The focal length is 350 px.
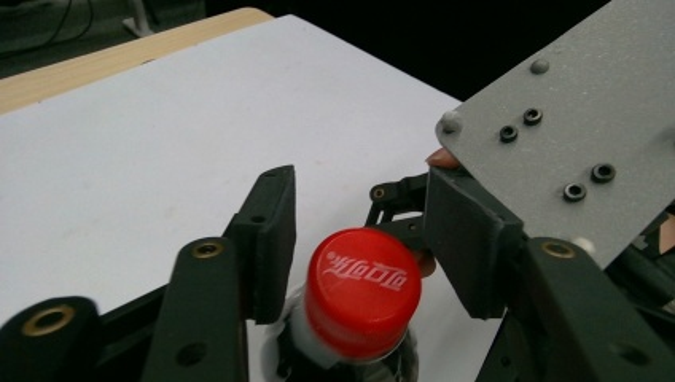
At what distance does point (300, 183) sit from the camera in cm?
34.8

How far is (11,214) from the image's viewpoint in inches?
11.04

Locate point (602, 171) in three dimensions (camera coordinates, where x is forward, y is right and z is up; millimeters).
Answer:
(79, 61, 5)

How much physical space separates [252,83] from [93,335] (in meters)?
0.42

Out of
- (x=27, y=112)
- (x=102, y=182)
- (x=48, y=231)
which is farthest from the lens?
(x=27, y=112)

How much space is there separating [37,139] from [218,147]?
0.555 feet

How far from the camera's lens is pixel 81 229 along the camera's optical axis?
281 millimetres

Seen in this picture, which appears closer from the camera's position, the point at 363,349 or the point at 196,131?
the point at 363,349

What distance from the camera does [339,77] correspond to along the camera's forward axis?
47.6cm

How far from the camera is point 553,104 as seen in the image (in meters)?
0.09

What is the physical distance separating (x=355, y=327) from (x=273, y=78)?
0.41 metres

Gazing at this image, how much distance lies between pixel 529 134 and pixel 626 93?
2.3 centimetres

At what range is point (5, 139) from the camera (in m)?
0.33

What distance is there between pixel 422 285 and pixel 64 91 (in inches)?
17.54

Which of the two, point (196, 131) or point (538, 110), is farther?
point (196, 131)

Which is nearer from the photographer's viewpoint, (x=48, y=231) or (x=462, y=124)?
(x=462, y=124)

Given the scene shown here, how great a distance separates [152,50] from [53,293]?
13.80 inches

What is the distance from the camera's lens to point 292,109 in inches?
16.43

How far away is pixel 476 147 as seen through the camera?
93 mm

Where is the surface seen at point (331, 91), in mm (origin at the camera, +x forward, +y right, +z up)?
(452, -8, 130)

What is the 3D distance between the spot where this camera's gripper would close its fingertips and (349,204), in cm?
22.9

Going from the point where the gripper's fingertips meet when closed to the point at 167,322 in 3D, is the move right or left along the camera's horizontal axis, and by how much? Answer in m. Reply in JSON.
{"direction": "left", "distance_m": 0.036}

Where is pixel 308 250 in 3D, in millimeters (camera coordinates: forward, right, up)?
(301, -26, -52)

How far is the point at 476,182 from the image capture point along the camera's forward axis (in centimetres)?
9.3

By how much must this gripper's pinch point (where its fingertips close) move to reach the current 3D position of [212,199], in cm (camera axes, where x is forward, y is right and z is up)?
(20.7, -12.6, -0.6)

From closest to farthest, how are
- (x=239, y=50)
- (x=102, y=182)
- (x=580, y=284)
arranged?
(x=580, y=284)
(x=102, y=182)
(x=239, y=50)

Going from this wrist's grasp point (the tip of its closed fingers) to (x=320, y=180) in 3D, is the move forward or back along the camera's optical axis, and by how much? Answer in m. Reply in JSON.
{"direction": "forward", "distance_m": 0.242}
